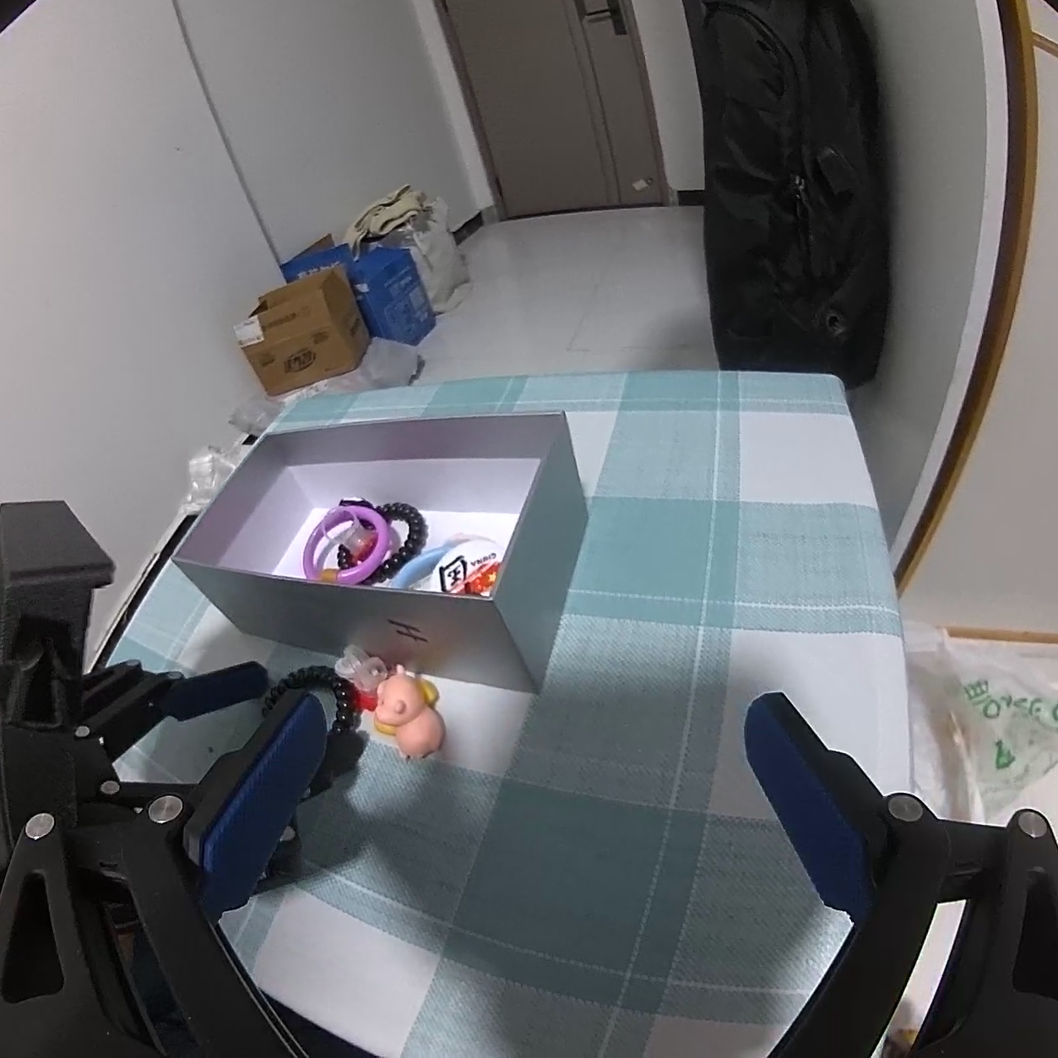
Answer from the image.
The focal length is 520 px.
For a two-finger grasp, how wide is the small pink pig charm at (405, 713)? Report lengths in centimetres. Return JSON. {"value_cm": 3.3}
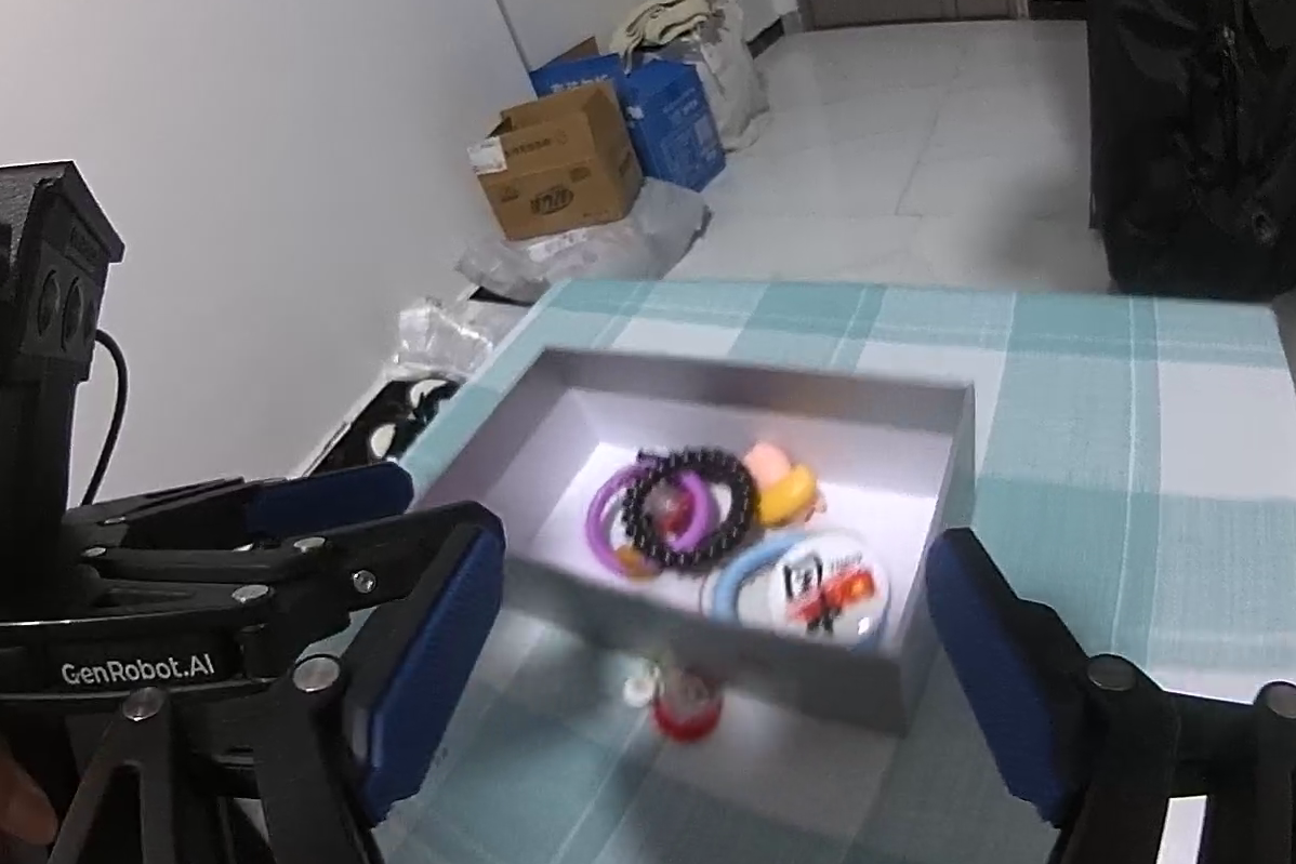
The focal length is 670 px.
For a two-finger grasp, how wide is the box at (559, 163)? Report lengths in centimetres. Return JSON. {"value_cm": 28.5}
